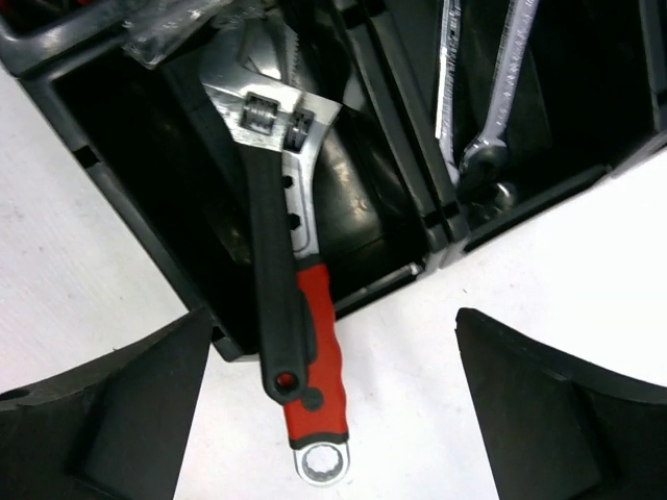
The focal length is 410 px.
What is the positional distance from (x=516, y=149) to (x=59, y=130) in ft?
0.798

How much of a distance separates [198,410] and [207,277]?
0.146 meters

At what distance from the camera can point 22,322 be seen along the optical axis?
0.243 m

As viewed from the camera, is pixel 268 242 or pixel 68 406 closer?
pixel 68 406

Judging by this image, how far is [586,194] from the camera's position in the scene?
287 millimetres

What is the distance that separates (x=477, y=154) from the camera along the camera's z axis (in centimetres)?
24.7

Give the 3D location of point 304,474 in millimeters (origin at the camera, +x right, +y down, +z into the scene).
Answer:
(-19, 122, 224)

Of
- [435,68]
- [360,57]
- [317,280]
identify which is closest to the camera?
[360,57]

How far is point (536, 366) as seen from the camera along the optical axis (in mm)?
89

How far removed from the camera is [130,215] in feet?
0.521

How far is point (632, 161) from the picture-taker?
224mm

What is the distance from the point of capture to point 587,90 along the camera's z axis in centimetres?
21.9

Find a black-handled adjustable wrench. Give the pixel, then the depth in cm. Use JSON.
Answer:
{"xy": [266, 240], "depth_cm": 19.8}

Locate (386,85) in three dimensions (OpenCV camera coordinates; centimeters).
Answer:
(1.9, -6.6, 16.0)

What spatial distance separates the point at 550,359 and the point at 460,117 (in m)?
0.191

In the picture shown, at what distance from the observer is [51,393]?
0.243ft

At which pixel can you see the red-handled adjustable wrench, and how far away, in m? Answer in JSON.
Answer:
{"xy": [321, 339], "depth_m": 0.214}

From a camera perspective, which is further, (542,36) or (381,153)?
(542,36)

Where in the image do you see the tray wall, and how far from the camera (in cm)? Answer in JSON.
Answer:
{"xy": [63, 104], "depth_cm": 14.1}

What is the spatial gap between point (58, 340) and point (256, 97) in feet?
0.644
